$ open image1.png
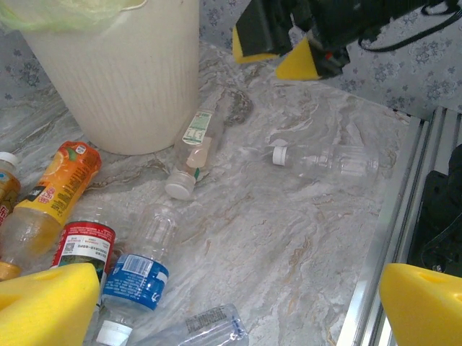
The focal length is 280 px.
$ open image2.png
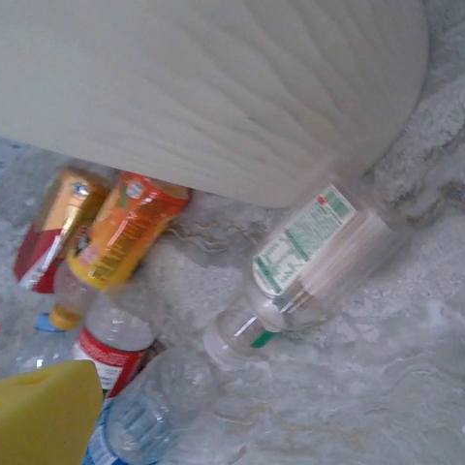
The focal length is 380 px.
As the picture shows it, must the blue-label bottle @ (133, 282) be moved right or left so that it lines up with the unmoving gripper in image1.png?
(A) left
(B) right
(B)

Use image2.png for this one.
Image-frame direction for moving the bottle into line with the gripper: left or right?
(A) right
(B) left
(A)

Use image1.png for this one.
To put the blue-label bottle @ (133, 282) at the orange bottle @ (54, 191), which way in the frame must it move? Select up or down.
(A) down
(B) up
(B)

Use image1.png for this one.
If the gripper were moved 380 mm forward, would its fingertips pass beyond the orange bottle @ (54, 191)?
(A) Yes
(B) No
(A)

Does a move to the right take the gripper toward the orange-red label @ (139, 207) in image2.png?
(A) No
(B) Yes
(A)

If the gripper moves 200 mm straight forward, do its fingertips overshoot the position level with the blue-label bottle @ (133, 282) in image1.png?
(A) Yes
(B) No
(A)

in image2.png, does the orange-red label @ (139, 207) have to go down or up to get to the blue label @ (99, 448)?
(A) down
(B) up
(A)

